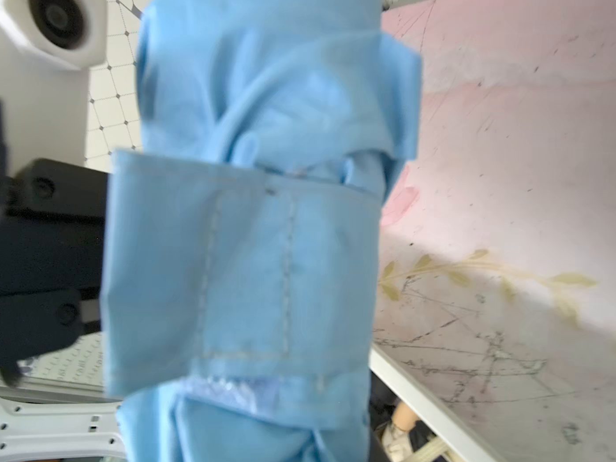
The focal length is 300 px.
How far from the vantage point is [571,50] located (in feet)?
1.185

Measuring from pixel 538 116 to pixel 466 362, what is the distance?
0.259 metres

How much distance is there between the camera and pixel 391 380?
0.198 m

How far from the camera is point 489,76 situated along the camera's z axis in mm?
417

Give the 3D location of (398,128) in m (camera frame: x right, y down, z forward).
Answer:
(0.019, -0.020, 0.066)

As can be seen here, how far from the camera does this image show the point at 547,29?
1.275 feet

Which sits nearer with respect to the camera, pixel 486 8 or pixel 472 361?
pixel 472 361

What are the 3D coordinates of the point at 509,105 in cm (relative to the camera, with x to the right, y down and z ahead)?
(23.5, -13.8, 38.2)

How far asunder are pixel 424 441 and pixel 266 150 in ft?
0.845

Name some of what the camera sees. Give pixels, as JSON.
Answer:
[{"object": "cloth", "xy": [244, 253]}]

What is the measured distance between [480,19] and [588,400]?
1.499ft

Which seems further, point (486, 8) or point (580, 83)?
point (486, 8)

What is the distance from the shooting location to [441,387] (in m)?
0.312

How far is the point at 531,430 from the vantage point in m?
0.260

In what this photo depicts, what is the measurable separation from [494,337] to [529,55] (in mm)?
315

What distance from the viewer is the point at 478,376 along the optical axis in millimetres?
297

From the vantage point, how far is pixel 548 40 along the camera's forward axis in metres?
0.382

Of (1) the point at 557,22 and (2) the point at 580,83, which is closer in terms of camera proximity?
(2) the point at 580,83
